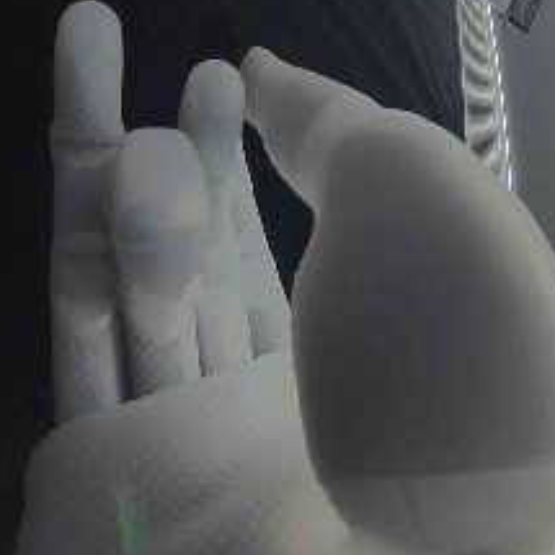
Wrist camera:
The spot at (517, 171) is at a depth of 130.8 cm.
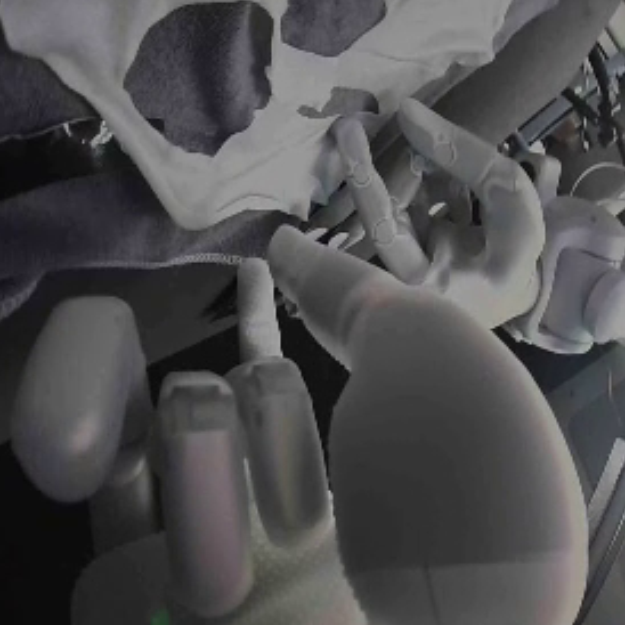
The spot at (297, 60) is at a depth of 10.4 cm.
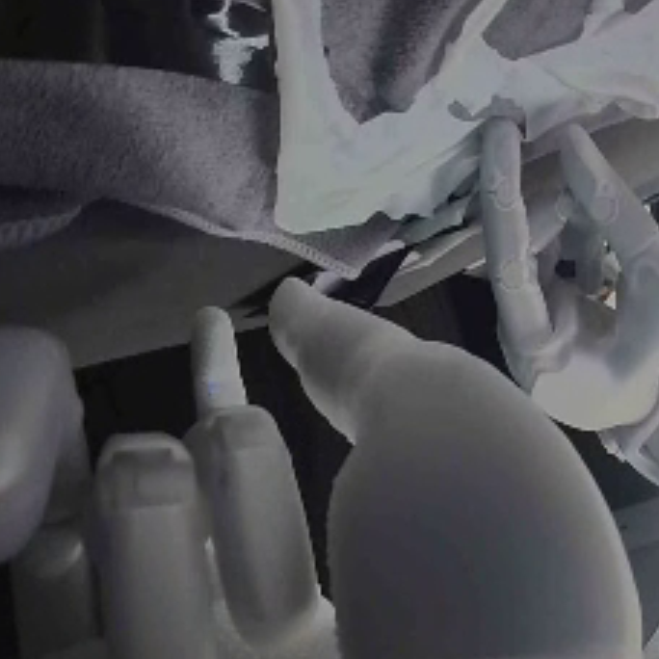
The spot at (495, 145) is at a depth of 15.4 cm.
